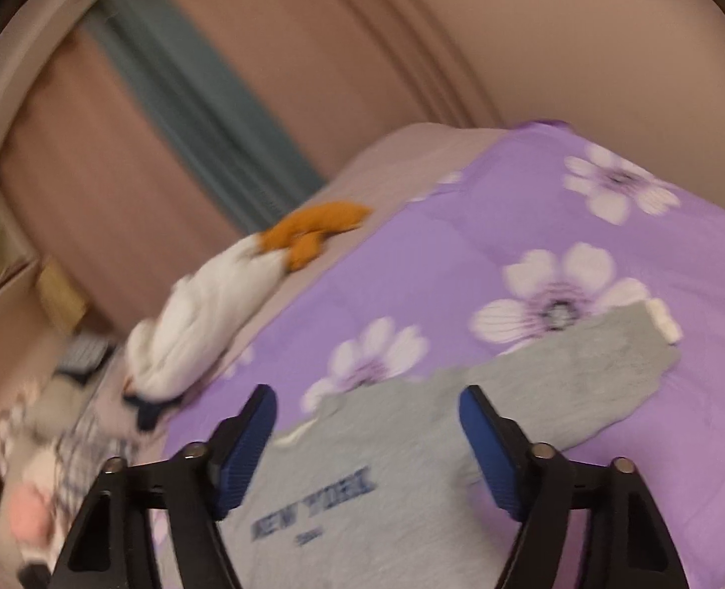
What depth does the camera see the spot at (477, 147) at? approx. 0.622 meters
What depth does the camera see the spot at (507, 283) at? approx. 0.400 meters
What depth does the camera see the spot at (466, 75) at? approx. 1.109 meters
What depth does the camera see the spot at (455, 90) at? approx. 1.155 meters
